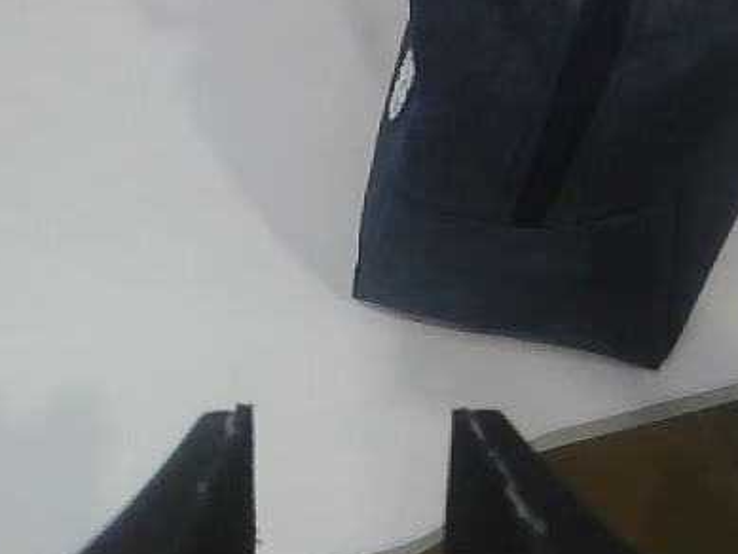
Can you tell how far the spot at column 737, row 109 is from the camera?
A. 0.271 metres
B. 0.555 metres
A. 0.271 metres
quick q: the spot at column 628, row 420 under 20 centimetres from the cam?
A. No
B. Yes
A. No
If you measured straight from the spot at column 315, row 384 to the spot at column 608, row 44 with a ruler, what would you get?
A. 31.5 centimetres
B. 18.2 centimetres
B. 18.2 centimetres
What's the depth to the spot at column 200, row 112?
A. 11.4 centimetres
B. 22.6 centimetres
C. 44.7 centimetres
C. 44.7 centimetres
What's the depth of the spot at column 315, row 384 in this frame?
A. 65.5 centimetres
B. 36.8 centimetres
B. 36.8 centimetres
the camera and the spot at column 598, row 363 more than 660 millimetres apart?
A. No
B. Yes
A. No
